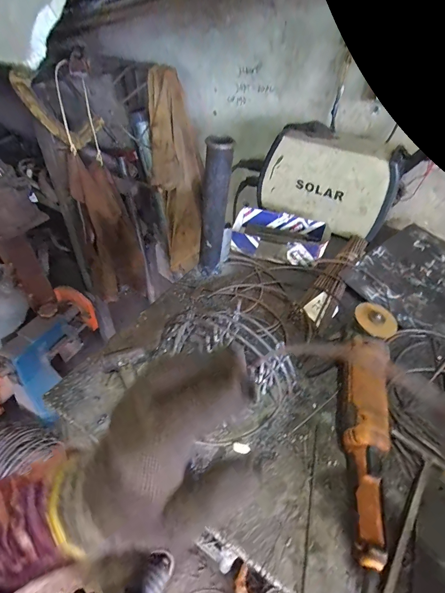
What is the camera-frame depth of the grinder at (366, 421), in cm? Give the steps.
Edges: (371, 303), (361, 567)
Real size across the line of sight ≈ 39.5 cm
Size in the image = √((371 - 361)² + (567 - 303)²) = 264 px
Focal length ≈ 320 px
Depth = focal length · real size / size in the image = 320 · 39.5 / 264 = 47.9 cm
